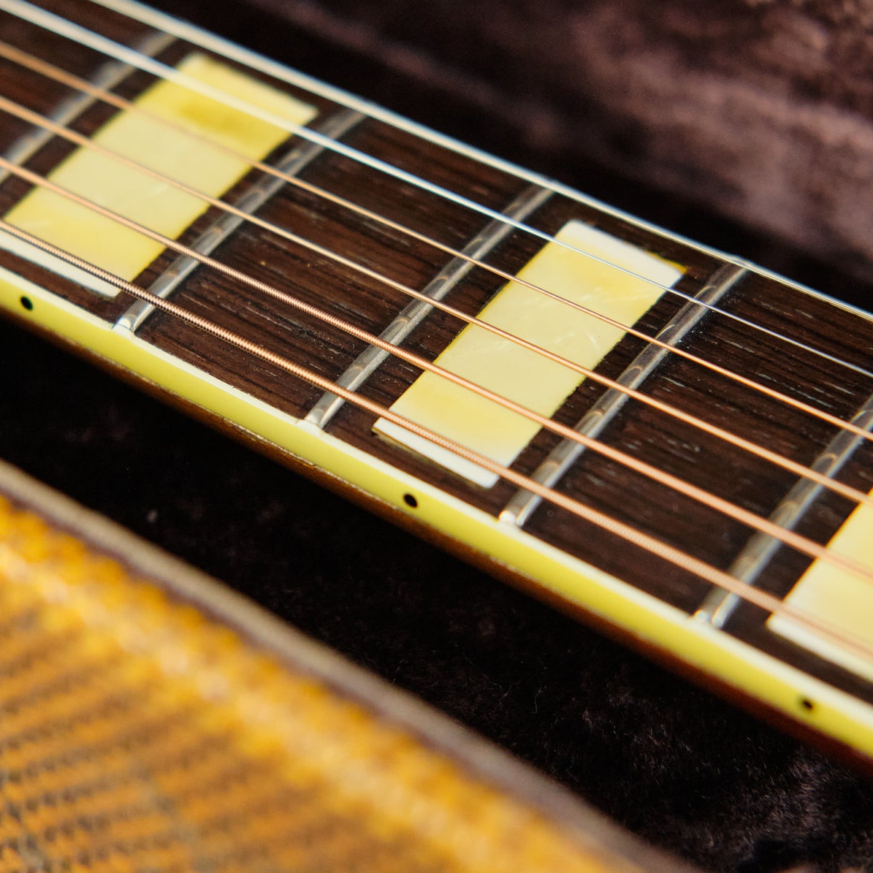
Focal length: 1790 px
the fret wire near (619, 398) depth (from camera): 9.3 in
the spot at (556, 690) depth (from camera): 9.9 in
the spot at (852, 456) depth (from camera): 9.1 in
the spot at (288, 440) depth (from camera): 9.5 in
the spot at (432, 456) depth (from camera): 9.2 in
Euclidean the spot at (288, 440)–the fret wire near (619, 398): 1.8 in
